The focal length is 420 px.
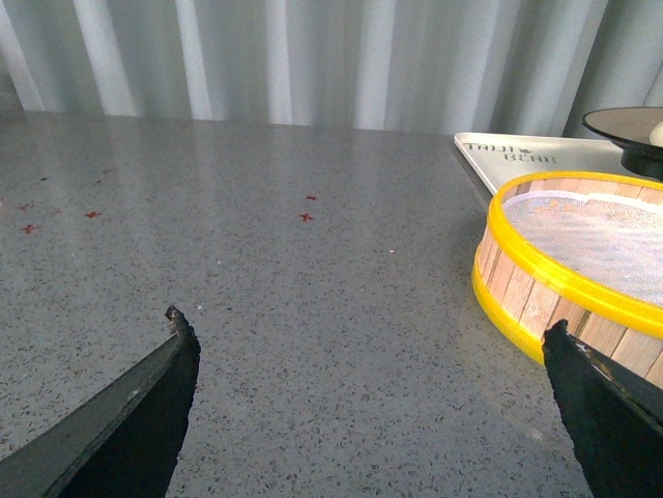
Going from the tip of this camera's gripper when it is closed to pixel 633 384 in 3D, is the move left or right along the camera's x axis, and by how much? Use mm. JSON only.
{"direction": "right", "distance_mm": 48}

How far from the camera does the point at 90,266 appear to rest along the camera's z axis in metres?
0.331

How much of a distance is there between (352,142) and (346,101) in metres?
0.091

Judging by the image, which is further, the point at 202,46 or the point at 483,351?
the point at 202,46

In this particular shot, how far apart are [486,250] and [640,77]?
56.5 centimetres

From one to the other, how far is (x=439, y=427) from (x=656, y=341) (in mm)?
120

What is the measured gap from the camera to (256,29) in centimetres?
64.3

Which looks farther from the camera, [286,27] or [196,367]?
[286,27]

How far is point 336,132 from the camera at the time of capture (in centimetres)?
71.6

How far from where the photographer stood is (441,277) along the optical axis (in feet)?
1.117

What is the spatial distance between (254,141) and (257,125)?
0.334 feet

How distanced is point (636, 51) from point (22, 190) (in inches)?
33.60

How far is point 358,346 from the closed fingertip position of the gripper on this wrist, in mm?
170

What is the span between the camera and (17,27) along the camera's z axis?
0.640 meters

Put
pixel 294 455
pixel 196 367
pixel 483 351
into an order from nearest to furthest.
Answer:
pixel 196 367 → pixel 294 455 → pixel 483 351

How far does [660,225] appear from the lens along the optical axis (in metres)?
0.363

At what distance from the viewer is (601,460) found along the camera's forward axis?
82 millimetres

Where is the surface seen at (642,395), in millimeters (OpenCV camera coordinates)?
(57, 26, 74)

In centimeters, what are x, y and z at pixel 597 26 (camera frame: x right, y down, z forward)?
(39.3, -33.7, 60.5)

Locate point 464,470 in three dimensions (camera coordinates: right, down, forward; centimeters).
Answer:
(6.5, 10.4, 19.8)

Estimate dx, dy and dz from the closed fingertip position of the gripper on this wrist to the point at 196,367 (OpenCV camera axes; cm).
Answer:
(-4.1, 0.6, -0.3)

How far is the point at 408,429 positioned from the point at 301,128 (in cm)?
60.5

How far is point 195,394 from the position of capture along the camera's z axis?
22.9 centimetres

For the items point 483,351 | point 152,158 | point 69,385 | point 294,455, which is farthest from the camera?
point 152,158

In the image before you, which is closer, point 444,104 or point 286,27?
point 286,27

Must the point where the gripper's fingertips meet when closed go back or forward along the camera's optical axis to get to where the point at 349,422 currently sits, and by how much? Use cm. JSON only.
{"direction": "forward", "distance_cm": 11.7}

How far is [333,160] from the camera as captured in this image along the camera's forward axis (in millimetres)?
583
